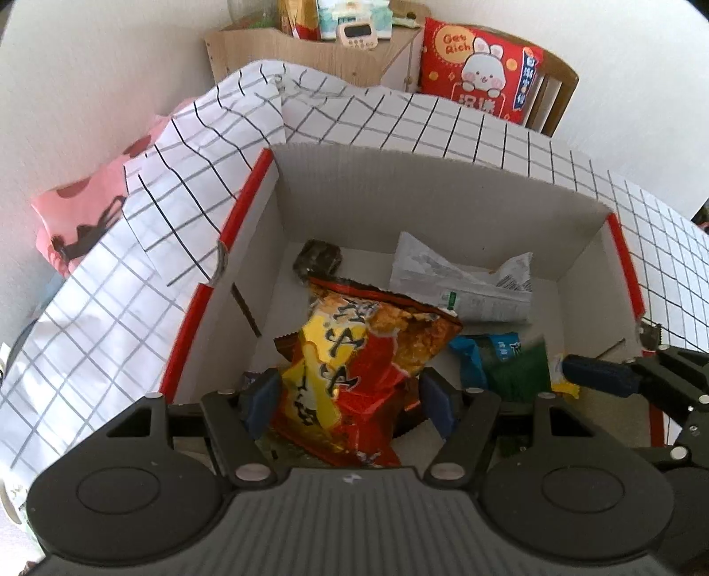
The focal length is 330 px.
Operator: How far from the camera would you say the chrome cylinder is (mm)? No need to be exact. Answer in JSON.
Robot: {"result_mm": null}
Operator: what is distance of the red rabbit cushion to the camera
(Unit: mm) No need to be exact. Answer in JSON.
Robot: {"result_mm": 709}
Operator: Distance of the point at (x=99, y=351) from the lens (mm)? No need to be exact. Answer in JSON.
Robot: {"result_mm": 230}
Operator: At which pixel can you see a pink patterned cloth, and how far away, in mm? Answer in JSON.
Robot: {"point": [75, 212], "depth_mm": 305}
